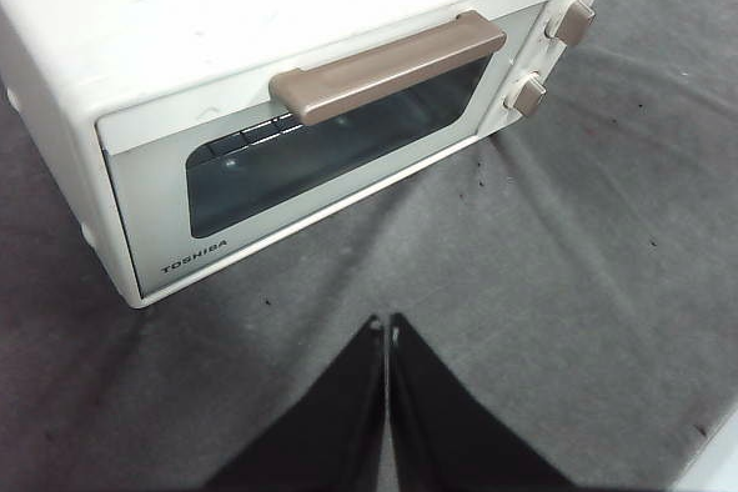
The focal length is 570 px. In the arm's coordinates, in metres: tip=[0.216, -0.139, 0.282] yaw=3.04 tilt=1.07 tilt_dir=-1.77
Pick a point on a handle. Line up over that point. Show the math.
Handle: at (319, 94)
Going straight down, the gripper lands: below the picture
Error right in the picture ~ -0.022 m
Error up in the picture ~ 0.149 m
Picture right, in the arm's axes = (cos(yaw), sin(yaw)) = (cos(3.04), sin(3.04)) = (-0.995, 0.101)
Picture up, in the arm's axes = (-sin(yaw), cos(yaw)) = (-0.101, -0.995)
Move = error right * picture right + error up * picture up = -0.022 * (-0.995, 0.101) + 0.149 * (-0.101, -0.995) = (0.007, -0.150) m
New position = tip + move = (0.216, -0.139) + (0.007, -0.150) = (0.223, -0.289) m
Distance to move = sqrt(0.007**2 + (-0.150)**2) = 0.150 m
Lined up already (within 0.02 m)? 0.150 >= 0.02, so no
